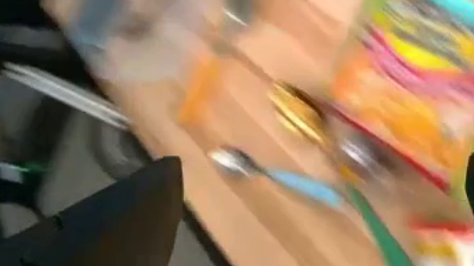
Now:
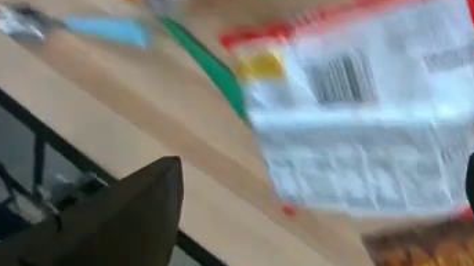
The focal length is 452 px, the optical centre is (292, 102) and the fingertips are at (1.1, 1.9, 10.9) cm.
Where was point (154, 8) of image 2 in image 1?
[357, 184]
